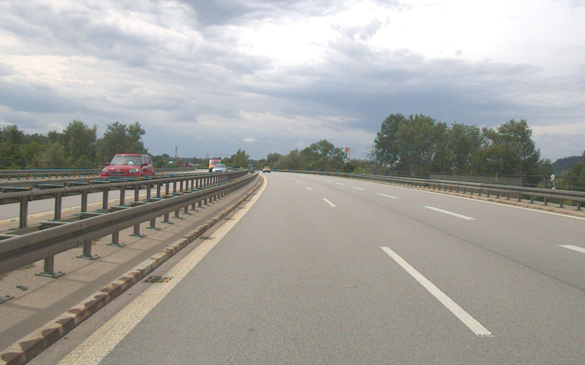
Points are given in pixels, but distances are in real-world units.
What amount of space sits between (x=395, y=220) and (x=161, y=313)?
11.2 m

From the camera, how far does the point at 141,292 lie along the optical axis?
7.13m

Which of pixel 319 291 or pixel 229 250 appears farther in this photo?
pixel 229 250

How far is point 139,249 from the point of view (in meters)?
9.55

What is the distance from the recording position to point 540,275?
8153 mm

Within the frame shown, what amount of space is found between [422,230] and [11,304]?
10215mm

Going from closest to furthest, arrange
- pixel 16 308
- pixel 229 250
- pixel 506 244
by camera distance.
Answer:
pixel 16 308 → pixel 229 250 → pixel 506 244

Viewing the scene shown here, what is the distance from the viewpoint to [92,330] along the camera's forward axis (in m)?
5.53

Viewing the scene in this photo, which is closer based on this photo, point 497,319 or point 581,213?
point 497,319

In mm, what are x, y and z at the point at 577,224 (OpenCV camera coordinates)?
(7573, 1075, 15318)

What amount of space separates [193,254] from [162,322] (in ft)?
14.8

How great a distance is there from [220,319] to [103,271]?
8.00ft

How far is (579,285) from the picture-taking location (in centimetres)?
744

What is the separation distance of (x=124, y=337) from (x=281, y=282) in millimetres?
2725

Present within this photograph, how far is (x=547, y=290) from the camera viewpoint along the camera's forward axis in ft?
23.6

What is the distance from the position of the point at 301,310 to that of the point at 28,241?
2766 mm

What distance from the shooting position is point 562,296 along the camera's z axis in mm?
6858

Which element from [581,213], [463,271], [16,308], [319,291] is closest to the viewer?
[16,308]

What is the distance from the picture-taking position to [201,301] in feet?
21.8

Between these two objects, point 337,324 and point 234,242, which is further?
point 234,242

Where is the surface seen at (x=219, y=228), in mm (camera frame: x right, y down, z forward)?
(-1778, 1072, 14348)

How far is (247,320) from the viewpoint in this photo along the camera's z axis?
19.2 feet

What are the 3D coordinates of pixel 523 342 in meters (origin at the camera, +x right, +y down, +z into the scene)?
(2.00, 1.33, 5.04)
